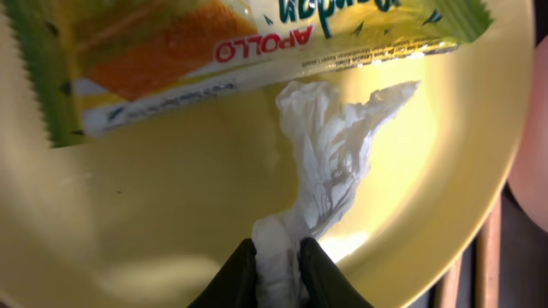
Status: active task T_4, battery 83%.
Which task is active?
The active task is T_4.
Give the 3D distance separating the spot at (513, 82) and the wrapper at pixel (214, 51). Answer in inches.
3.8 inches
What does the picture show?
A gripper's dark fingertips are at a crumpled white scrap on a yellowish dish, beside a colourful printed packet.
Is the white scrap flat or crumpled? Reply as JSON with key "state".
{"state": "crumpled"}
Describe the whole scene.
A round yellowish dish fills most of the view, holding a crumpled white scrap and a green, orange and cream packet with upside-down lettering. Two dark fingertips reach in from the bottom edge at the scrap. Pink objects and brownish rods are partly visible at the right.
